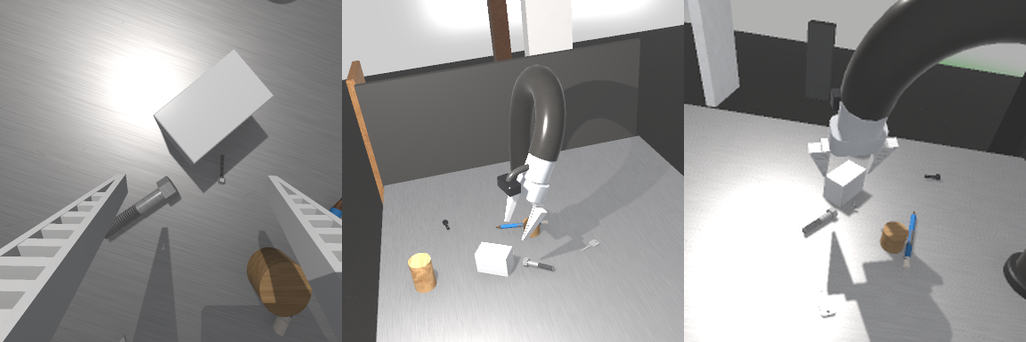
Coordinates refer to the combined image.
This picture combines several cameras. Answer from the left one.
Operator: In the robot's wrist image, does the tool tip move up or down to aim at the cylinder @ (x=278, y=282)?
Robot: Down.
Operator: What do the fingertips have to move, sideways, up/down and forward/back, to reach the block @ (x=212, y=106)?
Robot: Right: 0.4 inches, up: 1.2 inches, forward: 2.4 inches.
Operator: Distance from the jaw tips to the cylinder @ (x=278, y=282) along the approach axis?
Robot: 1.0 inches.
Operator: Need to know: does aligning with the cylinder @ (x=278, y=282) require a leftward move of the jaws?
Robot: No.
Operator: Must the end effector translate rightward to align with the bolt @ (x=222, y=168)?
Robot: Yes.
Operator: How far is the bolt @ (x=222, y=168) in front of your fingers, counting only the direction they point?
Robot: 3.5 inches.
